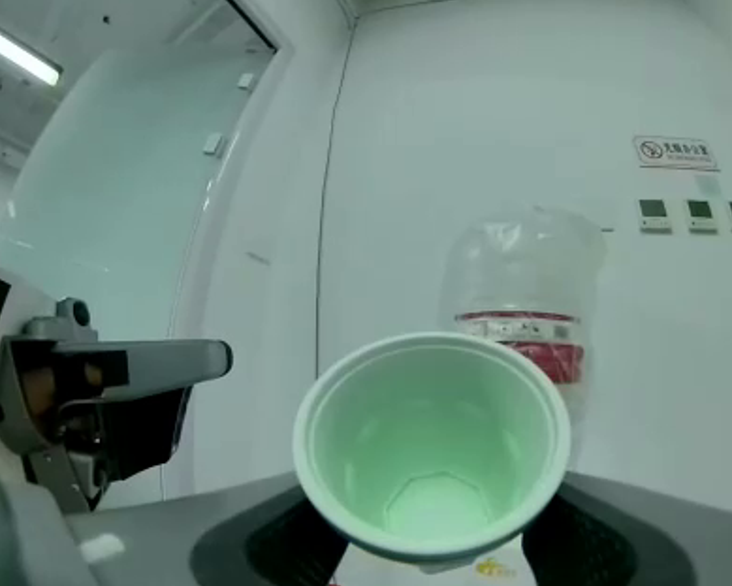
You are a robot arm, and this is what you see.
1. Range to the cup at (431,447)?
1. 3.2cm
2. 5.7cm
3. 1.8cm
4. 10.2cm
4. 10.2cm
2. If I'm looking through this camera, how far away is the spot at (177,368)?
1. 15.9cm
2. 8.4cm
1. 15.9cm
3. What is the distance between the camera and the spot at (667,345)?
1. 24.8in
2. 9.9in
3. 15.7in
3. 15.7in
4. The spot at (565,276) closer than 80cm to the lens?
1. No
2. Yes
2. Yes
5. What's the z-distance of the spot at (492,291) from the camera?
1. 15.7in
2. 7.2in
1. 15.7in
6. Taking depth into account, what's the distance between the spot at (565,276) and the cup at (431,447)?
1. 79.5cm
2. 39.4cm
2. 39.4cm
